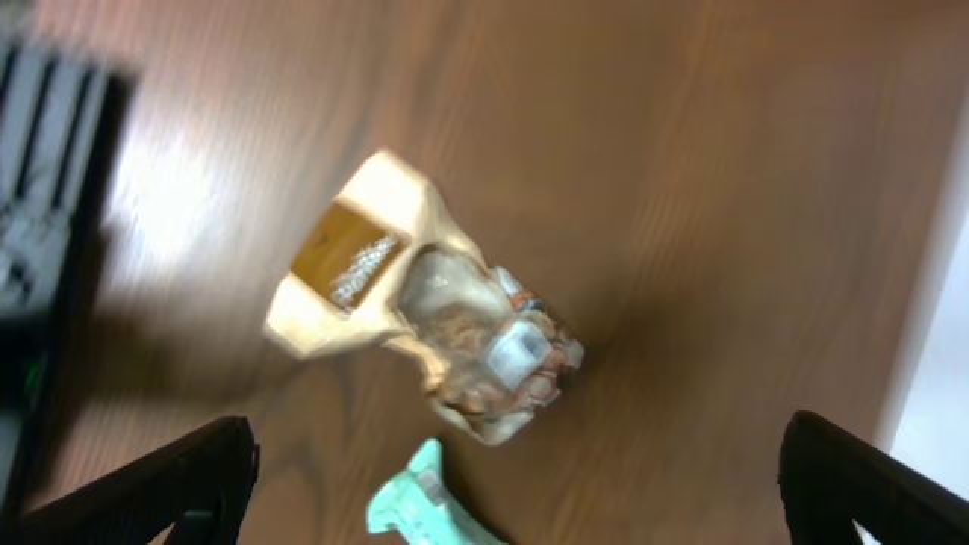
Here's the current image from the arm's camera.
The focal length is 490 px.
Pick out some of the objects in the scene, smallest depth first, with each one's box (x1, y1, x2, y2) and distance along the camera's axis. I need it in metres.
1. black keyboard: [0, 36, 124, 515], 0.309 m
2. beige snack packet: [266, 151, 583, 445], 0.332 m
3. mint green plastic object: [366, 439, 503, 545], 0.352 m

